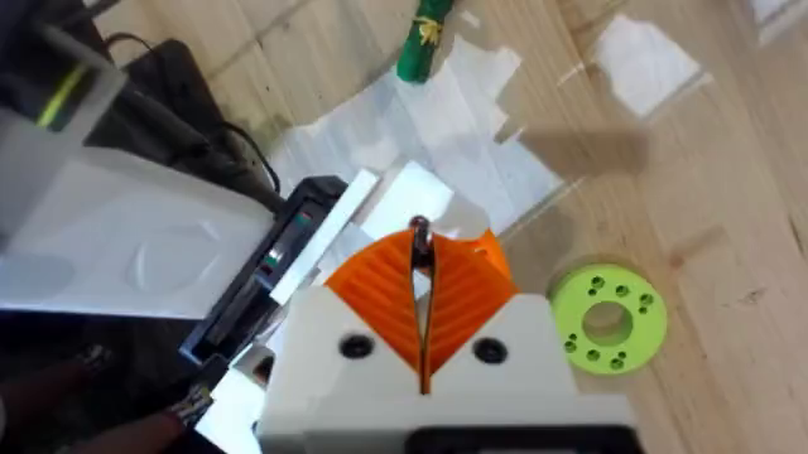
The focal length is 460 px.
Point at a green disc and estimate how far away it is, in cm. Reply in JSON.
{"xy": [612, 348], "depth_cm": 36.7}
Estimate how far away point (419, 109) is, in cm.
37.9
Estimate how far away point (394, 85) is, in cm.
38.0
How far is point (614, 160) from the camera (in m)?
0.362
